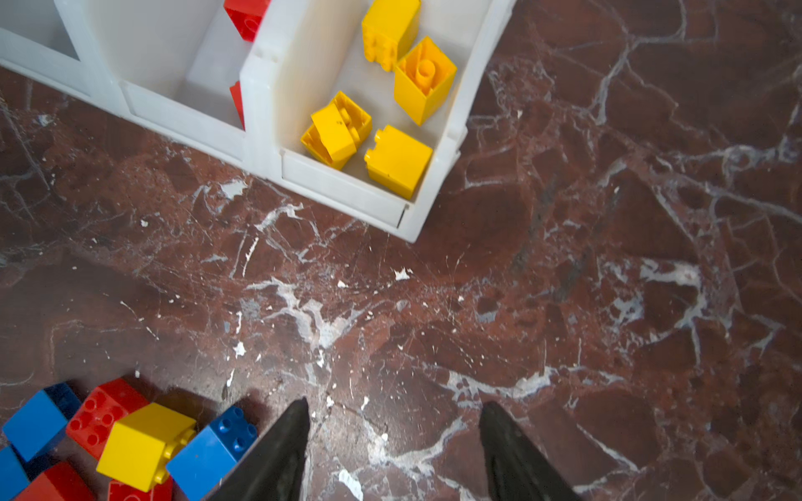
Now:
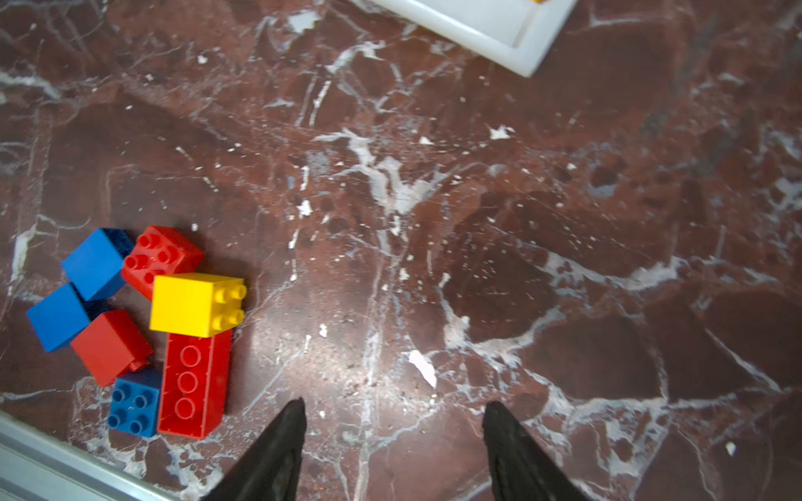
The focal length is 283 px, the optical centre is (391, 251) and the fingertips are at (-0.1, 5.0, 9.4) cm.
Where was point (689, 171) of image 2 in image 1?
[550, 297]
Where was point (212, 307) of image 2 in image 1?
[158, 463]
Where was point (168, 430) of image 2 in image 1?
out of view
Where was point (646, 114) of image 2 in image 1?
[514, 254]
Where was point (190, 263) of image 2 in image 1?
[133, 411]
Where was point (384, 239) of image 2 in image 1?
[311, 371]
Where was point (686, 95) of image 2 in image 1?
[541, 238]
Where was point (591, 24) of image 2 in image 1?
[466, 186]
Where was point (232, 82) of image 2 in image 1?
[172, 242]
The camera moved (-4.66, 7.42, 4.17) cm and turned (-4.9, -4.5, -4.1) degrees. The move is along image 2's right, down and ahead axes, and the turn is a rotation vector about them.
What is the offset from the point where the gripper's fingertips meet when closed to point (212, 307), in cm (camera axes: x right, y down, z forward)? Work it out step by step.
Match in image 1: (158, 463)
Lens distortion: small, but non-square pixels can throw off triangulation
Estimated depth ~ 17.3 cm
Right of the camera ~ -10.9 cm
Down from the camera ~ 3.2 cm
Offset = (right, down, depth) - fingertips = (-10.9, 3.2, 17.3) - (-0.1, 5.0, 9.4) = (-10.8, -1.8, 7.9) cm
Between the fingers? no
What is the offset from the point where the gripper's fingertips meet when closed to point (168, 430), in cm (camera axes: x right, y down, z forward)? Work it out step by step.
Match in image 1: out of view, so can't triangulate
Estimated depth ~ 18.2 cm
Right of the camera ~ -14.3 cm
Down from the camera ~ 10.8 cm
Offset = (right, down, depth) - fingertips = (-14.3, 10.8, 18.2) - (-0.1, 5.0, 9.4) = (-14.2, 5.8, 8.8) cm
Between the fingers? no
